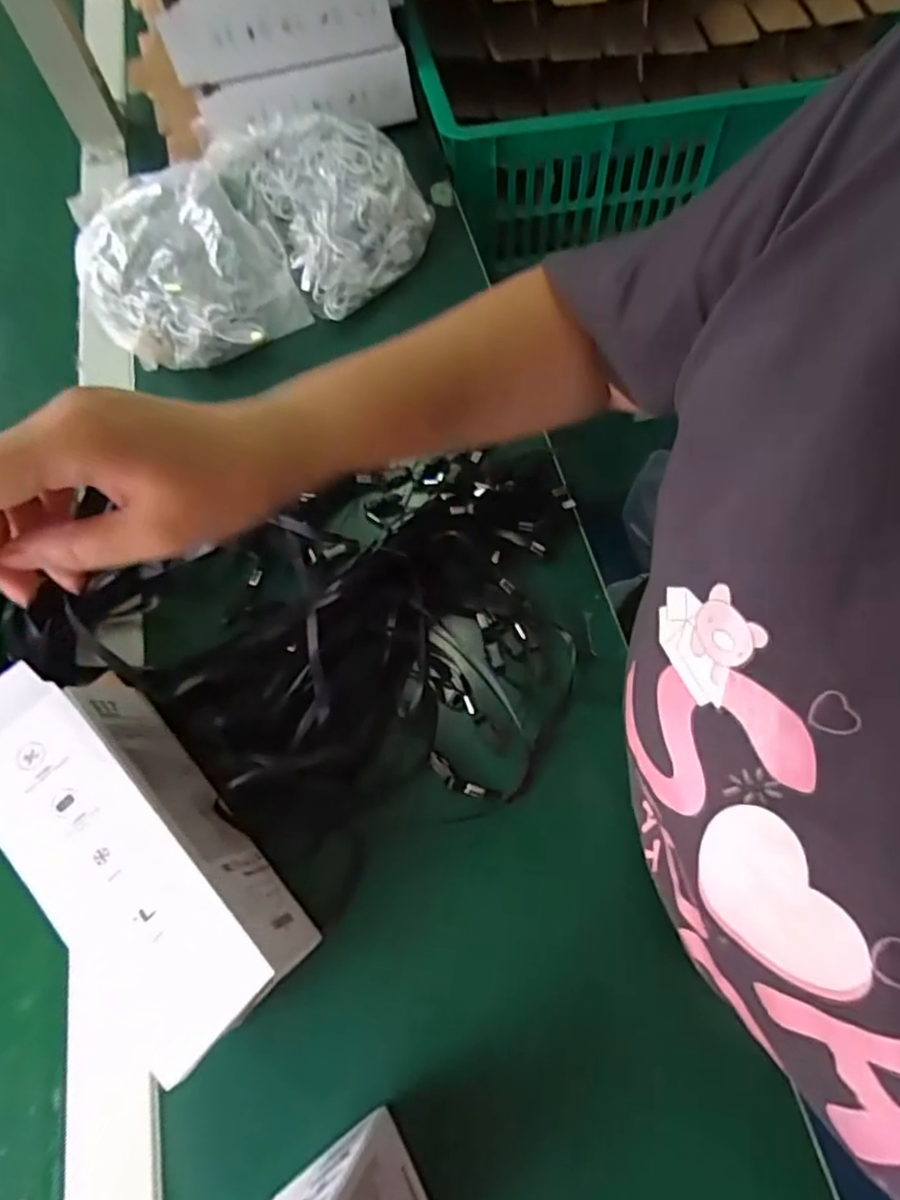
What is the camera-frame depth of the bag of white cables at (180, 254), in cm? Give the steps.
Opposite edges: (139, 176), (222, 364)
True size across the view ≈ 16.7 cm
Size in the image = √((222 - 139)² + (364 - 176)²) = 206 px
Focal length ≈ 640 px
Distance = focal length · true size / size in the image = 640 · 16.7 / 206 = 51.9 cm
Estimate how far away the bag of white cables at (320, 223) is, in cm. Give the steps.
Opposite edges: (273, 118), (395, 285)
True size across the view ≈ 17.6 cm
Size in the image = √((395 - 273)² + (285 - 118)²) = 207 px
Distance = focal length · true size / size in the image = 640 · 17.6 / 207 = 54.4 cm
